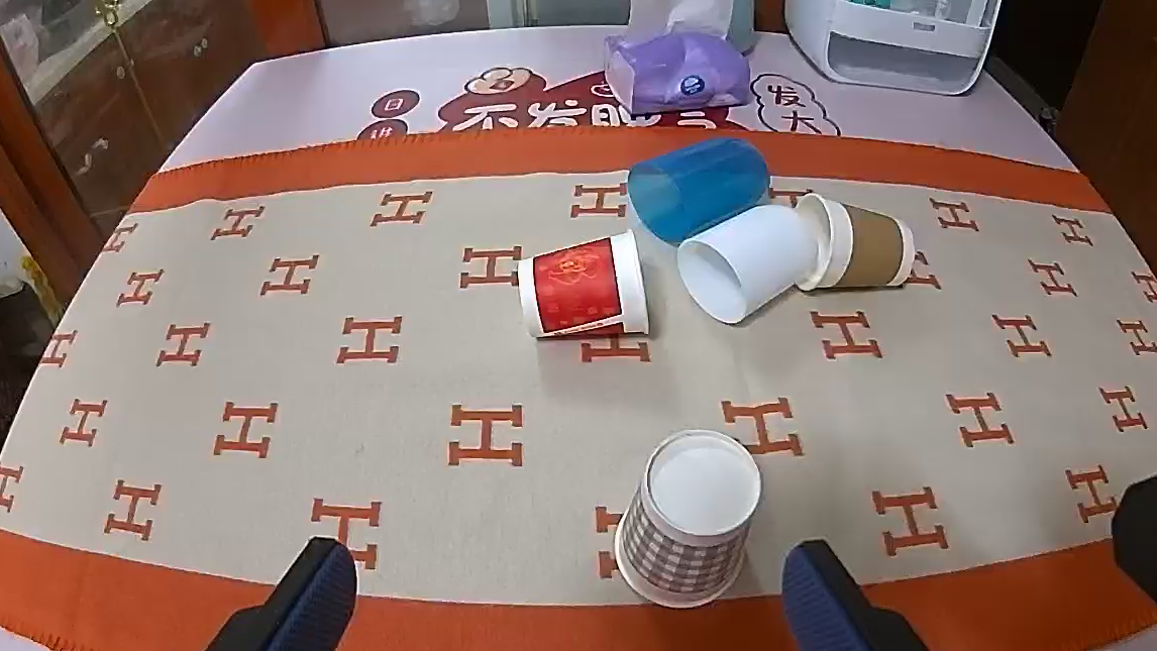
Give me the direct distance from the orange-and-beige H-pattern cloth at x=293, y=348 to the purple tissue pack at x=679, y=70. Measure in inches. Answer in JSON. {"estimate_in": 18.6}
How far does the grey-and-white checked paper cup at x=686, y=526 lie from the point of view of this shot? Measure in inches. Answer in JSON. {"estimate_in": 10.6}
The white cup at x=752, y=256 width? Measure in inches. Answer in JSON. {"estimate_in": 2.5}
